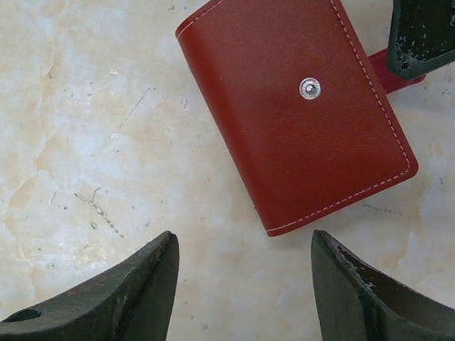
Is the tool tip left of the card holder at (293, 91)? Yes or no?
yes

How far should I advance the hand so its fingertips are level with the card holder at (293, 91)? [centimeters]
5.6 cm

